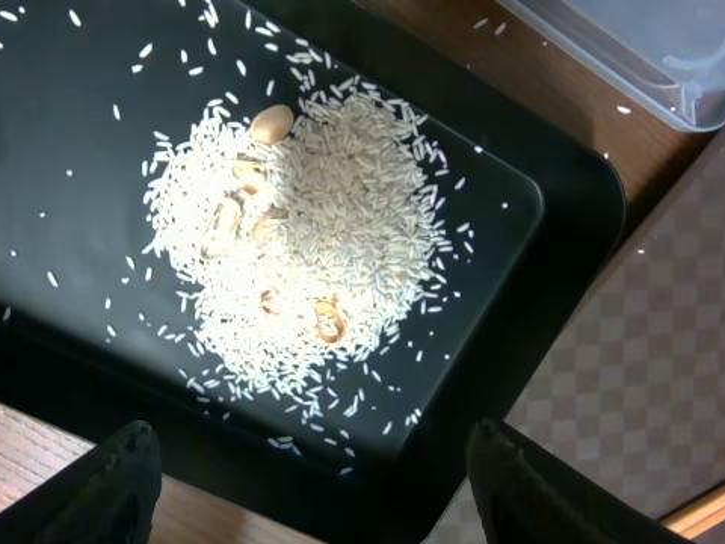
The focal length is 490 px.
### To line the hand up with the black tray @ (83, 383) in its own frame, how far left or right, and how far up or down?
To line the gripper up with the black tray @ (83, 383) in its own frame, it should move 3.8 inches to the left and 2.5 inches down.

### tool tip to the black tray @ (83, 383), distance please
From the fingertips, the distance to the black tray @ (83, 383) comes to 6.0 inches.

